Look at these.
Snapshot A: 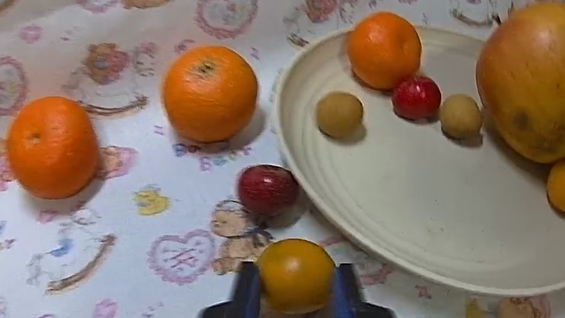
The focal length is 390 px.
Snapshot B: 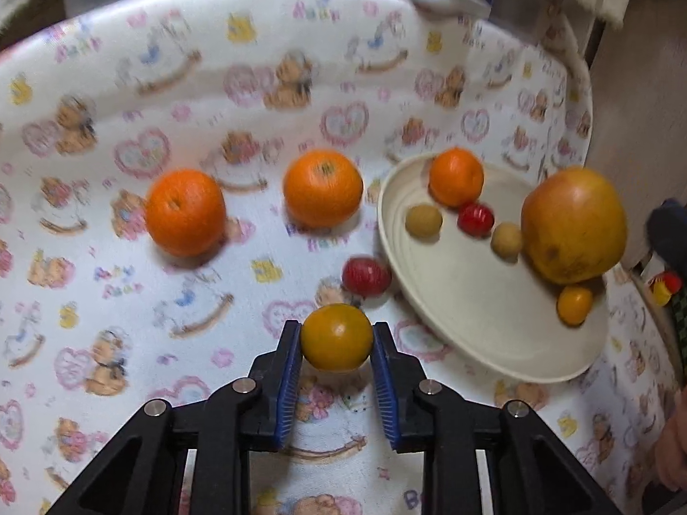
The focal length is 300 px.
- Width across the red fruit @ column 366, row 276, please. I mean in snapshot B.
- 1.0 inches wide.
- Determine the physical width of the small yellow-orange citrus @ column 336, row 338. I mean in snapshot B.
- That'd be about 1.1 inches.
